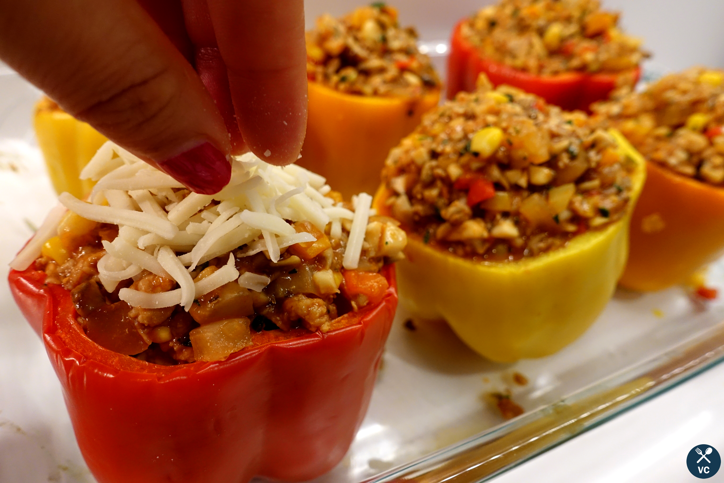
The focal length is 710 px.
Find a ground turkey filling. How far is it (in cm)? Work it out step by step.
Position in the image: (232, 303)
Edges: (49, 282), (385, 279)
Span in pixels = √((385 - 49)² + (282 - 279)²) = 336 px
True span ≈ 7.4 cm
Distance = focal length × true span / span in pixels = 710 × 7.4 / 336 = 15.6 cm
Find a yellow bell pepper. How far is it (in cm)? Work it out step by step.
Position in the image: (520, 287)
Edges: (413, 311), (624, 263)
Span in pixels = √((624 - 413)² + (311 - 263)²) = 216 px
True span ≈ 6.4 cm
Distance = focal length × true span / span in pixels = 710 × 6.4 / 216 = 21.0 cm
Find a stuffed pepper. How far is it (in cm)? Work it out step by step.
Position in the image: (511, 220)
Edges: (483, 75), (535, 355)
Span in pixels = √((535 - 483)² + (355 - 75)²) = 285 px
True span ≈ 8.3 cm
Distance = focal length × true span / span in pixels = 710 × 8.3 / 285 = 20.7 cm
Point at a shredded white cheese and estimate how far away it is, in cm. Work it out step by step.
Position in the image: (196, 222)
Edges: (28, 242), (367, 216)
Span in pixels = √((367 - 28)² + (242 - 216)²) = 340 px
True span ≈ 7.5 cm
Distance = focal length × true span / span in pixels = 710 × 7.5 / 340 = 15.7 cm
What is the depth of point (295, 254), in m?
0.16
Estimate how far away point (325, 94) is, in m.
0.27
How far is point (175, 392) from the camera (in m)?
0.15
